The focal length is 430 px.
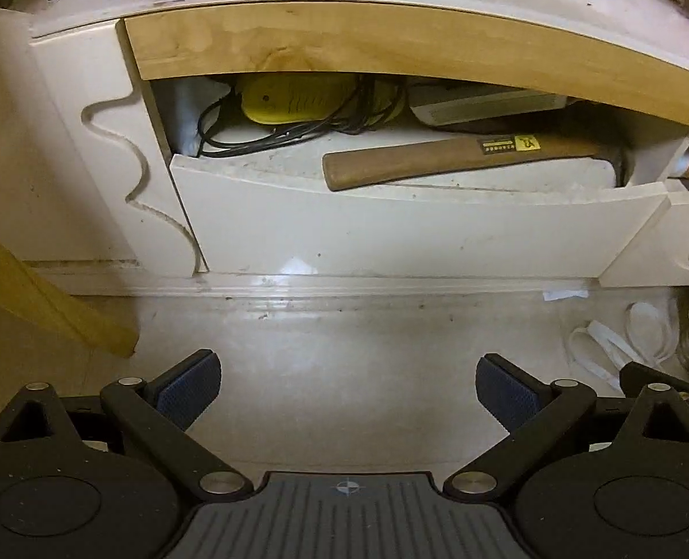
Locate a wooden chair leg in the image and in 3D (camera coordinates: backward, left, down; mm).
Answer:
(6, 262), at (-254, 261, -9)

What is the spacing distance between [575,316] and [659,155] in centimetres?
25.6

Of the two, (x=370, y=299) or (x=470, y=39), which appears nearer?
(x=470, y=39)

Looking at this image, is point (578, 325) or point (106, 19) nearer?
point (106, 19)

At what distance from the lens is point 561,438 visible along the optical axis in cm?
7.3

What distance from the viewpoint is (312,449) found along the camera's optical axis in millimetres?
437

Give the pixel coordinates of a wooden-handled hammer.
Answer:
(465, 161)

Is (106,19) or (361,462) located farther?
(361,462)

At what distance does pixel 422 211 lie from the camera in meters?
0.367

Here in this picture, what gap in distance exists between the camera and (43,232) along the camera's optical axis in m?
0.399

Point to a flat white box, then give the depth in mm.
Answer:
[488,107], 364 mm

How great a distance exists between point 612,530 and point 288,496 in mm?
49

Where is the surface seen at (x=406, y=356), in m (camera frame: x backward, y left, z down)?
(-0.493, -0.072, 0.091)

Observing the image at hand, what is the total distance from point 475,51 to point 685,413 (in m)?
0.233

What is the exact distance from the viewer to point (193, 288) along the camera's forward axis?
49.6 centimetres

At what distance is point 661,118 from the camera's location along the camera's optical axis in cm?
31.6

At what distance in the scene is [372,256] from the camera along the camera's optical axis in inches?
16.79

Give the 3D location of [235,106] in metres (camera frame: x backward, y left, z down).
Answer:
(-0.370, 0.103, -0.161)

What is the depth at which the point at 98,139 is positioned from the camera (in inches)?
10.88

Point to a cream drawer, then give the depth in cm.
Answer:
[408, 233], 39.3 cm

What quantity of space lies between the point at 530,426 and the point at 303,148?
344mm
